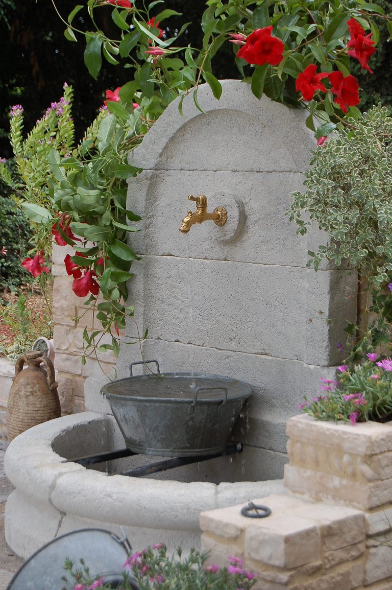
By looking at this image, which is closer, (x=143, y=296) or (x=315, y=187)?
(x=315, y=187)

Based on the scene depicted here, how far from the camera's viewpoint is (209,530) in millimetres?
2363

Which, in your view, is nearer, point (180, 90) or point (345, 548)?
point (345, 548)

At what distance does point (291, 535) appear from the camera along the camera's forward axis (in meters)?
2.16

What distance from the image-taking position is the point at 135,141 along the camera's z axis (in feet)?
12.7

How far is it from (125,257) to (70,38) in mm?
1071

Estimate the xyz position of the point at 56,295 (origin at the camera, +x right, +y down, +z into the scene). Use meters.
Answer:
(-0.85, 0.00, 4.46)

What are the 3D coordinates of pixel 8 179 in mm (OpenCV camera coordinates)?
(-1458, -901, 5691)

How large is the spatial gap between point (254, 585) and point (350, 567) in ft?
1.28

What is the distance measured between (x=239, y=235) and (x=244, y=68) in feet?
19.5

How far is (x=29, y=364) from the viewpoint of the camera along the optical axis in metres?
4.30

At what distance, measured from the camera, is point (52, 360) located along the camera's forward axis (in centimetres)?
485

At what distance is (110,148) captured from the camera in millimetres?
3760

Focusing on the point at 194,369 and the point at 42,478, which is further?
the point at 194,369

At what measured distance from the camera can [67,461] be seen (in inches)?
123

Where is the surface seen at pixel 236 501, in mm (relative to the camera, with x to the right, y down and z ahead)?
(148, 753, 2668)

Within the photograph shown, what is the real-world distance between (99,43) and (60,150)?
117 inches

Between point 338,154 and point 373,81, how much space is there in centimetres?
507

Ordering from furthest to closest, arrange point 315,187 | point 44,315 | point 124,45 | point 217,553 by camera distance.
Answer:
point 44,315, point 124,45, point 315,187, point 217,553

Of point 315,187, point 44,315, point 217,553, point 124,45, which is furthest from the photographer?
point 44,315

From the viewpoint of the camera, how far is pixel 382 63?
7336mm

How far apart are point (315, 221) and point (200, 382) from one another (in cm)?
94

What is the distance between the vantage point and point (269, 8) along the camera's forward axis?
3967mm
